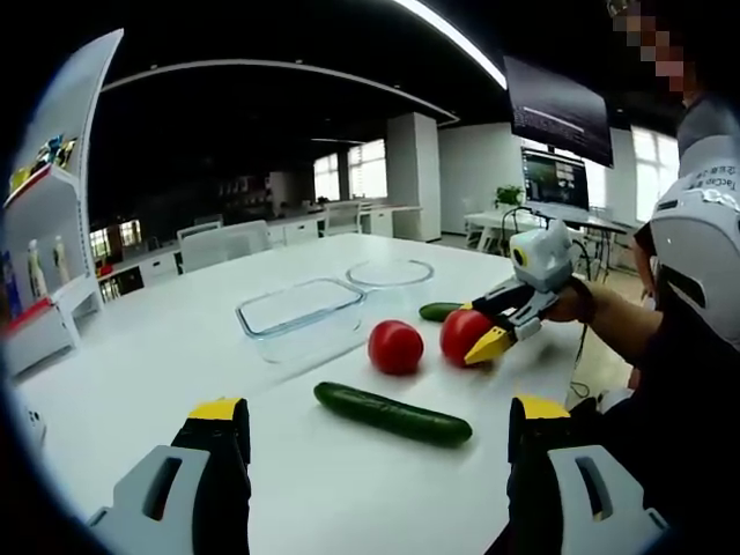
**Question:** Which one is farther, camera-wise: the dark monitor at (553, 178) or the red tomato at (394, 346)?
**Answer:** the dark monitor

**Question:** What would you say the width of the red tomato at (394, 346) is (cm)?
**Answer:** approximately 6.6 cm

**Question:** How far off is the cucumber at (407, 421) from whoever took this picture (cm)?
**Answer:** approximately 19.0 cm

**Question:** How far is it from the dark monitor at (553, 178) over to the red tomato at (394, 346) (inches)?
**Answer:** approximately 36.4 in

